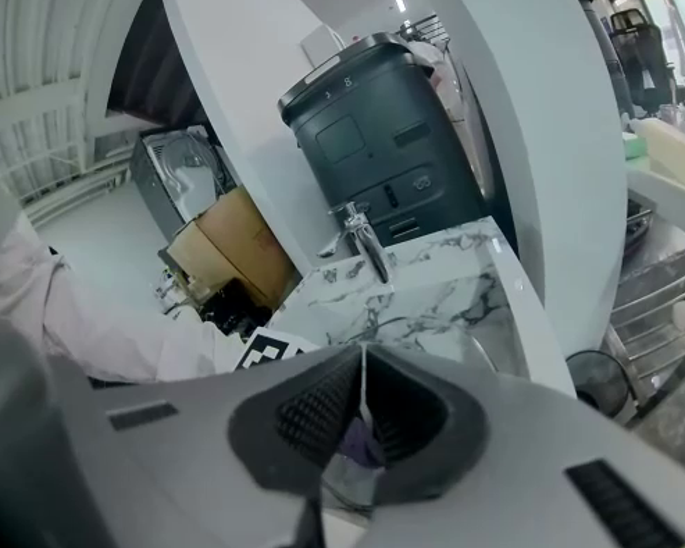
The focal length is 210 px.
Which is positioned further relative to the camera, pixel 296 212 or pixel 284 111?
pixel 296 212

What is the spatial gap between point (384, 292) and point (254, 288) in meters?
0.579

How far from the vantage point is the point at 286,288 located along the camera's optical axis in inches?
35.27

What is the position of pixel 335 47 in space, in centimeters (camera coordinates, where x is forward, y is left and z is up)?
(103.6, 9.5, 166.6)

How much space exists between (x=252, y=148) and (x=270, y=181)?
5.85 inches

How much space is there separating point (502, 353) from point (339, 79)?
0.802 metres

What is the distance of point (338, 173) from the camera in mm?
676

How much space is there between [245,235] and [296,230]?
0.203 meters

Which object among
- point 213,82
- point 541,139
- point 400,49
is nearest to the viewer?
point 541,139

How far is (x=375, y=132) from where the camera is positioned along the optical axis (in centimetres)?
55.0

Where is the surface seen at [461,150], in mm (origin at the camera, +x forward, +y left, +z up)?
(551, -394, 400)

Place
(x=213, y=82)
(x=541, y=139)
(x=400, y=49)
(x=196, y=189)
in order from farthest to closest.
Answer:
(x=196, y=189) > (x=213, y=82) > (x=400, y=49) > (x=541, y=139)

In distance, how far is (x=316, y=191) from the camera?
3.122 feet

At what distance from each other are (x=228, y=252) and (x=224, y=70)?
30.03 inches

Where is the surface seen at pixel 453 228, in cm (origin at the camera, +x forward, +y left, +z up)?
(35.9, -21.1, 8.2)

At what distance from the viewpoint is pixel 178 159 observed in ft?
3.792

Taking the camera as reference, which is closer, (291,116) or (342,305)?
(342,305)

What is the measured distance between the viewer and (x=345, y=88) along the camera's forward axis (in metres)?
0.492

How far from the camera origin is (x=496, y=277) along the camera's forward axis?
28.0 centimetres

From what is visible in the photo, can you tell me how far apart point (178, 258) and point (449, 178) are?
115.6 centimetres

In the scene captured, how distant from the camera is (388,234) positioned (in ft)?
2.423

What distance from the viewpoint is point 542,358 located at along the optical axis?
120 mm

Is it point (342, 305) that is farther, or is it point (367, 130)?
point (367, 130)
